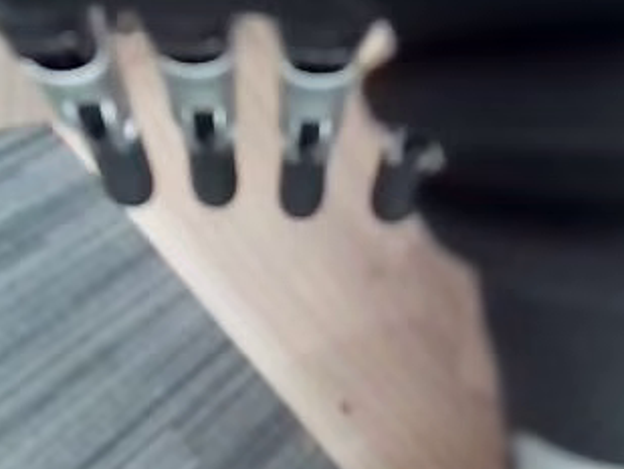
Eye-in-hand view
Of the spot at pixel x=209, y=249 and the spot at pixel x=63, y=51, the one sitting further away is the spot at pixel x=209, y=249.
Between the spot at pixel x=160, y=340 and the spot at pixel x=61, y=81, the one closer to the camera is the spot at pixel x=61, y=81.
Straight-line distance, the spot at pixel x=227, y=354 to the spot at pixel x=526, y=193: 60.8 cm.
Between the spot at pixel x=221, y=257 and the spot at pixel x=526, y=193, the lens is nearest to the spot at pixel x=526, y=193.
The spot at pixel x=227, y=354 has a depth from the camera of 63.3 cm.
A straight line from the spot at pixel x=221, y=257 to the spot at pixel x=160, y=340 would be 11.0 cm long.
